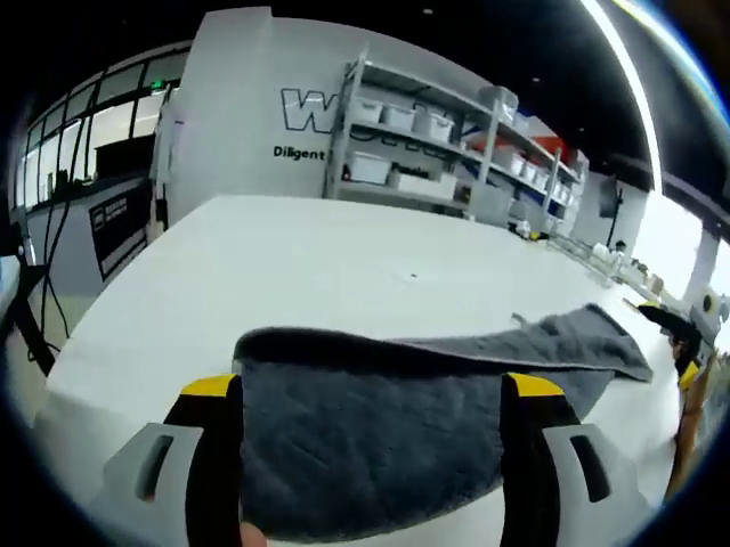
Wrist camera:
Need depth of pixel (411, 108) from the camera.

226 centimetres.

What's the distance to pixel (546, 161) from the camera position?

270 centimetres.

pixel (404, 172) further than 200 centimetres from cam
Reply YES or NO.

YES.

What distance is pixel (522, 149) from the camera at?

277 centimetres.

Of pixel (397, 230) and pixel (367, 239), which sits deeper in the scene?

Pixel (397, 230).

